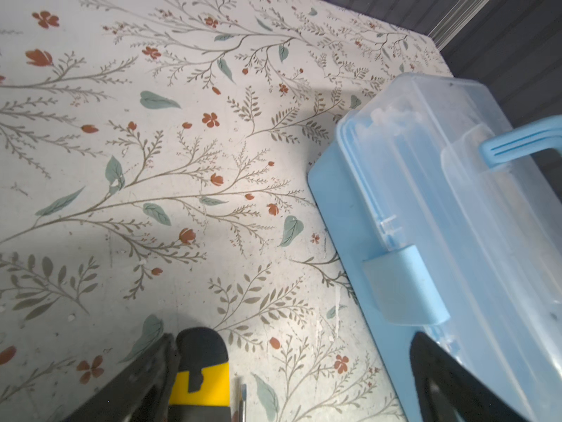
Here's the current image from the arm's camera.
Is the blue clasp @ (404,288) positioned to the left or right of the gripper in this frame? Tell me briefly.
The lateral correction needed for the blue clasp @ (404,288) is to the right.
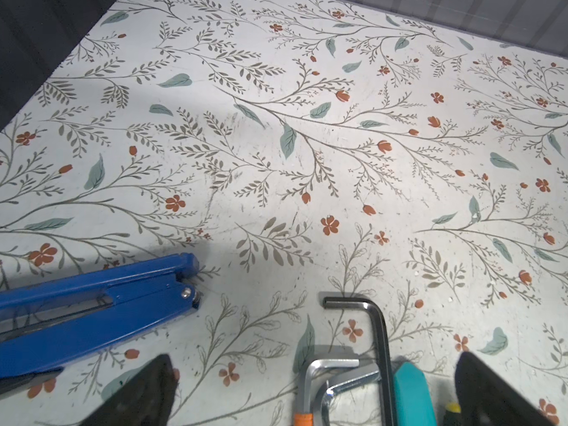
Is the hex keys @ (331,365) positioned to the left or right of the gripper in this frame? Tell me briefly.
The lateral correction needed for the hex keys @ (331,365) is to the right.
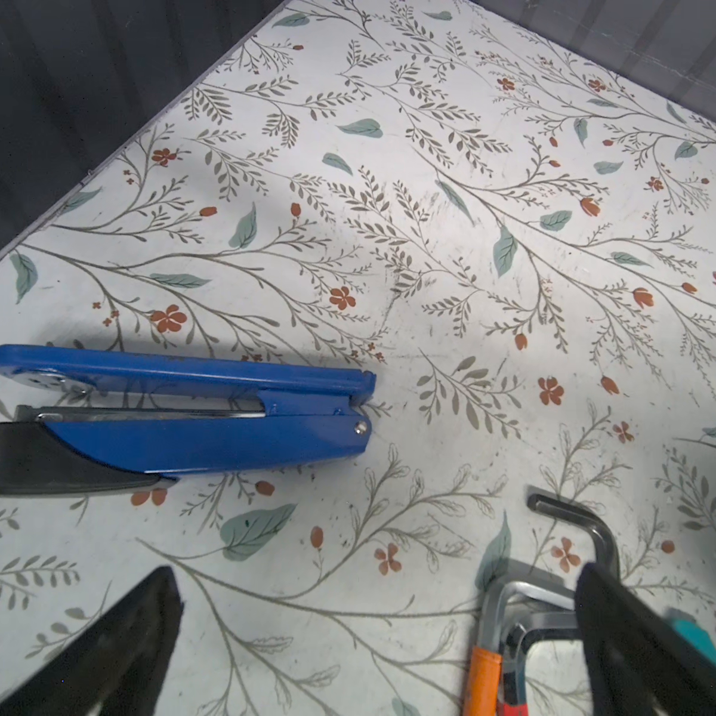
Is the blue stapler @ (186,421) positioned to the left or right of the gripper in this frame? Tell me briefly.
The lateral correction needed for the blue stapler @ (186,421) is to the left.
